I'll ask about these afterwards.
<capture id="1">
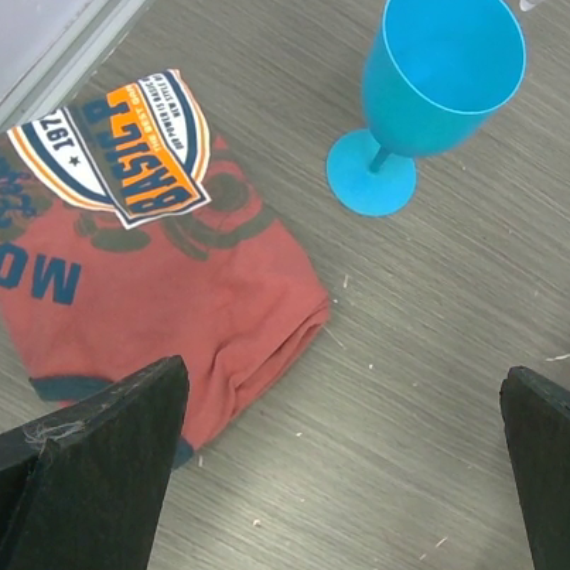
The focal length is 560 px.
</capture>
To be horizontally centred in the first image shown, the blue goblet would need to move left.
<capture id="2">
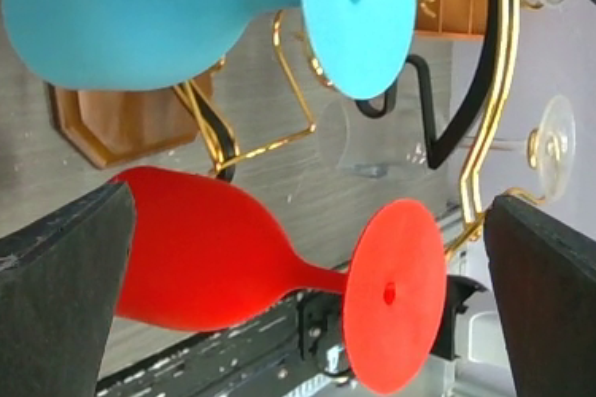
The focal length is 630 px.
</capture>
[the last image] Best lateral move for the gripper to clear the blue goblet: right.
